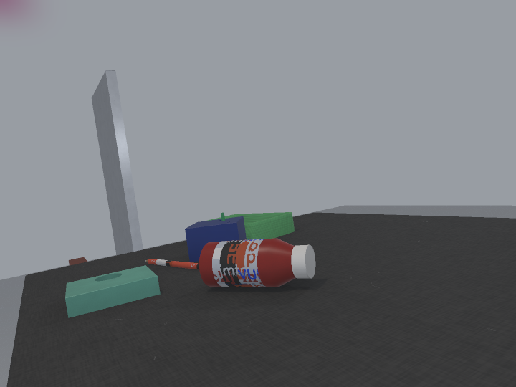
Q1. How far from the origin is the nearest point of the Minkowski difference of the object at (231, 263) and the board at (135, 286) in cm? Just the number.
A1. 4.9

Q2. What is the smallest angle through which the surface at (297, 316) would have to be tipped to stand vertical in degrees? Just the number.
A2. 90

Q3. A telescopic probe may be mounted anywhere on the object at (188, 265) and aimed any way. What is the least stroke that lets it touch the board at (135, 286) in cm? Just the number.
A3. 5.1

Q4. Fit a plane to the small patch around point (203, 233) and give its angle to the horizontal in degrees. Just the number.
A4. 90

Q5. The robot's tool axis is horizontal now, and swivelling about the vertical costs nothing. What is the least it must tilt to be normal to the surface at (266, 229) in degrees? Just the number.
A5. 0

